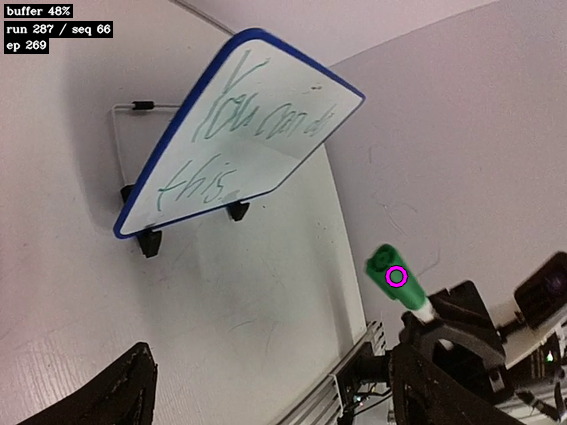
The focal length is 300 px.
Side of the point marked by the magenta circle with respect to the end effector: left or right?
Right
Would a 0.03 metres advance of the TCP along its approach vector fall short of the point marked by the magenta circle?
No
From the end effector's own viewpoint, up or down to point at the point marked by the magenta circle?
Up
